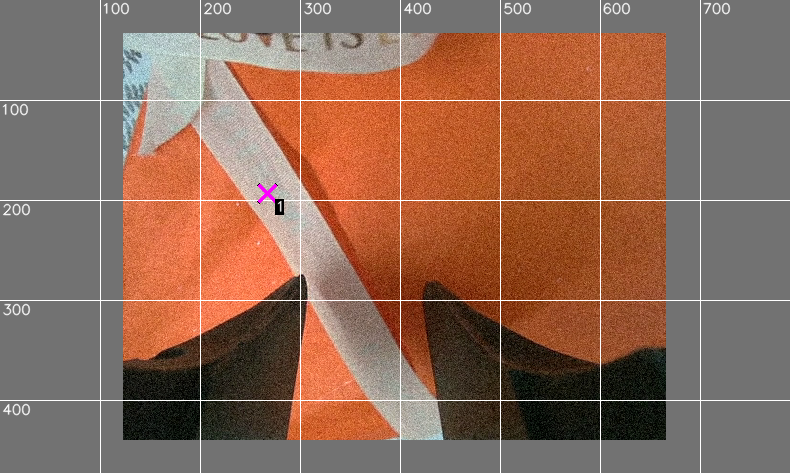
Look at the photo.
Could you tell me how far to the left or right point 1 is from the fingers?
left by 4.1 cm
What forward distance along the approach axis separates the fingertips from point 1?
roughly 3.4 cm
